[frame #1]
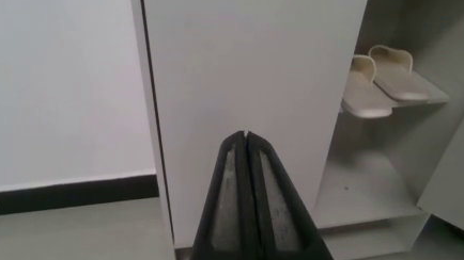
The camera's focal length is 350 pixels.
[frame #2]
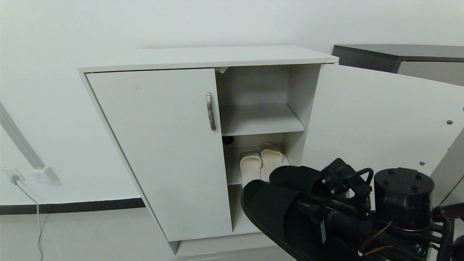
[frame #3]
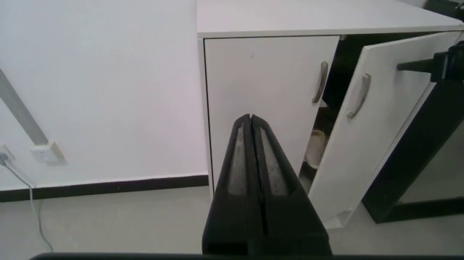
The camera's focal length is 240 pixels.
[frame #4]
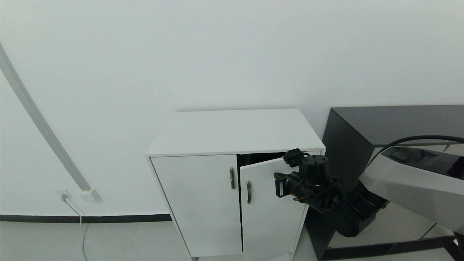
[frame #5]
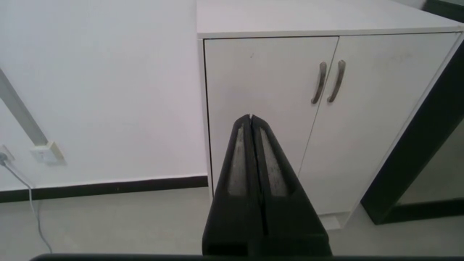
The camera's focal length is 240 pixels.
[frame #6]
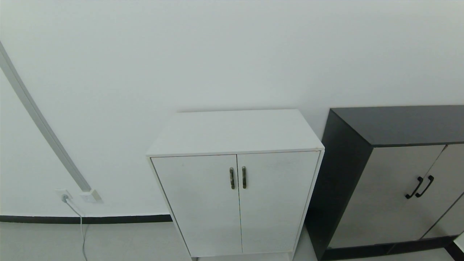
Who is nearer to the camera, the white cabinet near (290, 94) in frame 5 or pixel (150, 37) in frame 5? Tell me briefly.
Going with the white cabinet near (290, 94) in frame 5.
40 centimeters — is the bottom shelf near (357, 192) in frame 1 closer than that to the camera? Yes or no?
No
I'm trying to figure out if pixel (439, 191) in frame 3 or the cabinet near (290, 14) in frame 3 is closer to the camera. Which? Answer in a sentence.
The cabinet near (290, 14) in frame 3 is in front.
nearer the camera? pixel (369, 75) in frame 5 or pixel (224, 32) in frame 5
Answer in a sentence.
The closer one is pixel (224, 32) in frame 5.
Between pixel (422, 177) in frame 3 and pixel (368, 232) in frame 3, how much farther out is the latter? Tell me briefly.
Just about 17 centimeters.
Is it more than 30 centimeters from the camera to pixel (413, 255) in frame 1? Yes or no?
Yes
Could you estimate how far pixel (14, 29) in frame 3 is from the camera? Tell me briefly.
60 centimeters, roughly.
